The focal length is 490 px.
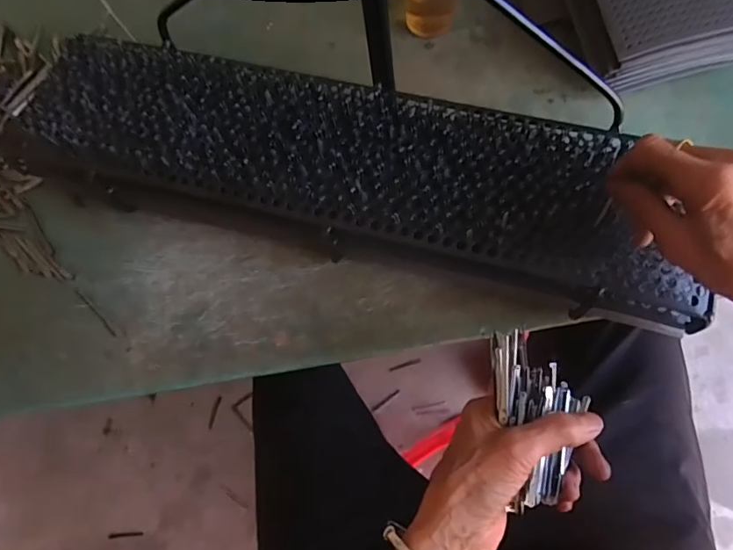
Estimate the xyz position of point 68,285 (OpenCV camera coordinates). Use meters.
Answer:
(-0.280, 0.010, 0.491)

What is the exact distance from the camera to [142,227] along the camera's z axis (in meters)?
0.498

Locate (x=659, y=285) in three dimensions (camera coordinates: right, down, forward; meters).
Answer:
(0.223, 0.008, 0.357)

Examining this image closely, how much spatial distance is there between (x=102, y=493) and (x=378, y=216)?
37.90 inches

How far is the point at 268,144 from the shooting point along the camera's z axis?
0.416 metres

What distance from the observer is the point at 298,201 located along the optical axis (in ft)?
1.334

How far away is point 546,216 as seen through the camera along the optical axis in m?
0.371

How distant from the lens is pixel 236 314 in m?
0.467

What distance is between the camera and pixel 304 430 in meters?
0.521

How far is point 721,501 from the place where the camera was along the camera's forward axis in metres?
0.924

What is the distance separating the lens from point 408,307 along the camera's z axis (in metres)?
0.447

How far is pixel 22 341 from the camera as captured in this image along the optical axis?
1.608ft

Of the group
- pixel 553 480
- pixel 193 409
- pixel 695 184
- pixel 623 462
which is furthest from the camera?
pixel 193 409

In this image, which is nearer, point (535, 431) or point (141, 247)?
point (535, 431)

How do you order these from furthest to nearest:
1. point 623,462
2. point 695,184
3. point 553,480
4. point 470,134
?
point 623,462
point 470,134
point 553,480
point 695,184

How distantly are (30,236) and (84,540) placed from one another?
2.552 feet

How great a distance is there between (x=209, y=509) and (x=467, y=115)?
2.954 feet

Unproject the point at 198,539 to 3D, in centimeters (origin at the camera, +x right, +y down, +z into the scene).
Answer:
(-31.6, 50.3, 95.9)

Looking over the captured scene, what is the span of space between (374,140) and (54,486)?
105.5 cm

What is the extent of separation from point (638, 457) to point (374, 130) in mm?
387

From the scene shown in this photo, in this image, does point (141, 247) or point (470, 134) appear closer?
point (470, 134)

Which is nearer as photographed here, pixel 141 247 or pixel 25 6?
pixel 141 247

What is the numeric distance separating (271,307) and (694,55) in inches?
18.71
